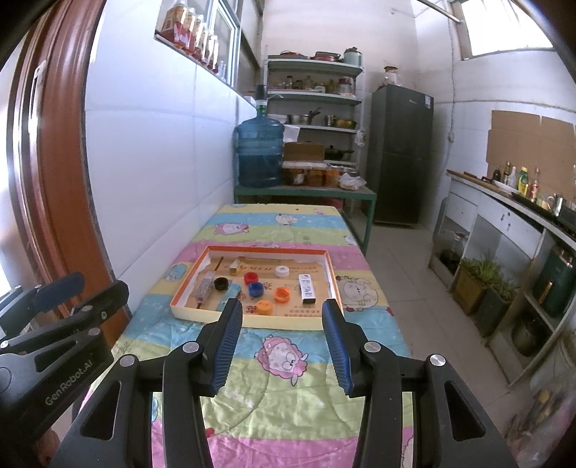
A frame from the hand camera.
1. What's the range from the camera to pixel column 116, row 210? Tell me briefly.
In this image, the depth of pixel column 116, row 210 is roughly 31.2cm.
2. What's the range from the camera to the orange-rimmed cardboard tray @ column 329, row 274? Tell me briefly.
In this image, the depth of the orange-rimmed cardboard tray @ column 329, row 274 is roughly 47.4cm.
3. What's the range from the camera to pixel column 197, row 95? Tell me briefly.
In this image, the depth of pixel column 197, row 95 is roughly 58.8cm.
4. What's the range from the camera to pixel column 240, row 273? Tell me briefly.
In this image, the depth of pixel column 240, row 273 is roughly 48.5cm.
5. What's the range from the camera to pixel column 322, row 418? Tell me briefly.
In this image, the depth of pixel column 322, row 418 is roughly 20.5cm.
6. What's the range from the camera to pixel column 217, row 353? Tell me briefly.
In this image, the depth of pixel column 217, row 353 is roughly 7.4cm.
